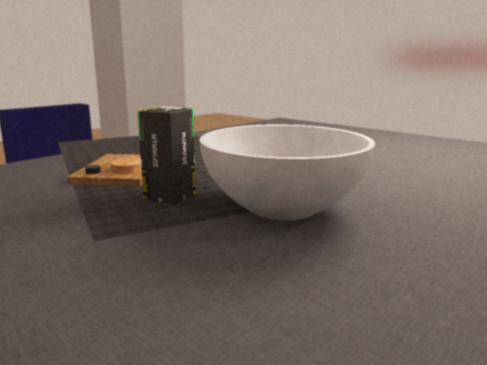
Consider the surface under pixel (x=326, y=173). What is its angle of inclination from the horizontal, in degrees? 77
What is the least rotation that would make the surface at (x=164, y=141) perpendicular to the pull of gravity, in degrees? 90
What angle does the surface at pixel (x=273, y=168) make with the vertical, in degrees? 6
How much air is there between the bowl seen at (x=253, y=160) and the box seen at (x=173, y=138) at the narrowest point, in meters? 0.021
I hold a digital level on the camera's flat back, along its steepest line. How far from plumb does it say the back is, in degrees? 17
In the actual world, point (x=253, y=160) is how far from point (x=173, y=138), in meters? 0.120
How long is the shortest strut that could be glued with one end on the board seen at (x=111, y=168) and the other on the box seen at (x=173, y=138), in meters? 0.034
